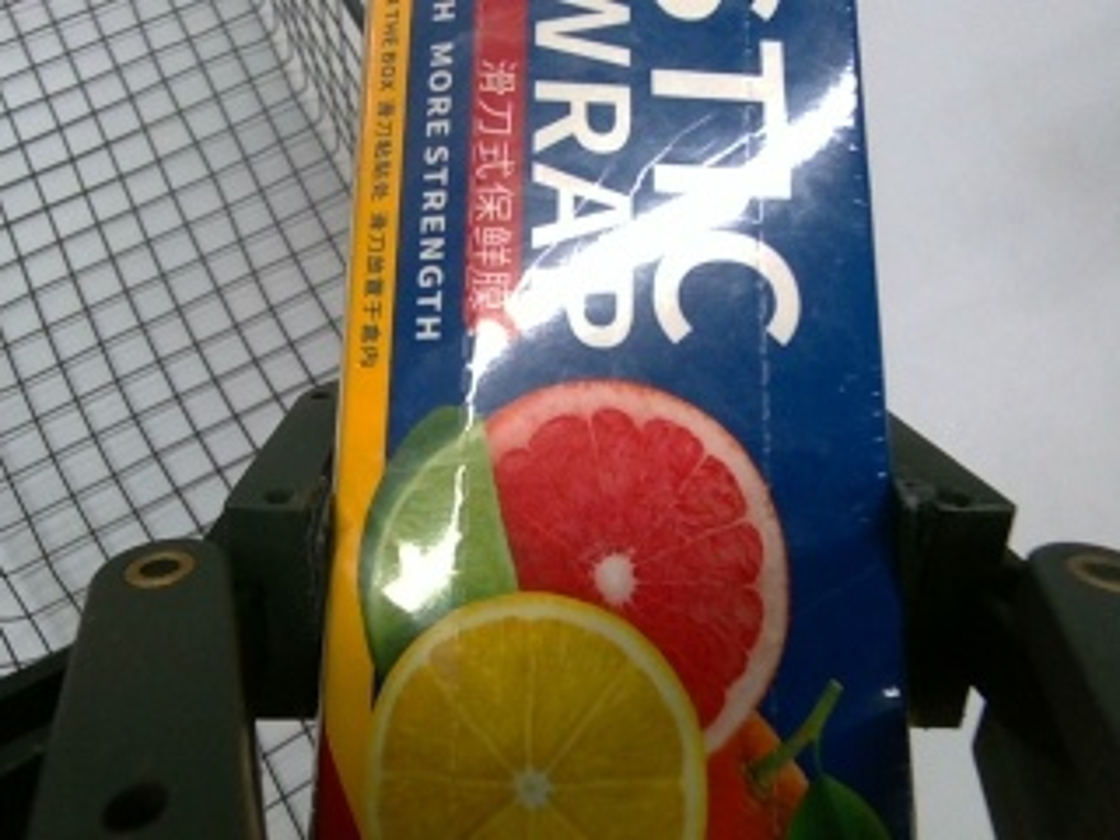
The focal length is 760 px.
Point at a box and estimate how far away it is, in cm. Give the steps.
Location: (617, 635)
Opposite edges: (341, 420), (883, 420)
Apparent size = 883 − 341 = 542 px
True size ≈ 5.7 cm
Distance = focal length × true size / apparent size = 760 × 5.7 / 542 = 8.0 cm
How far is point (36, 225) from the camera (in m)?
0.251
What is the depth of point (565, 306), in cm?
8.2
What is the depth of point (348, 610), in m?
0.076
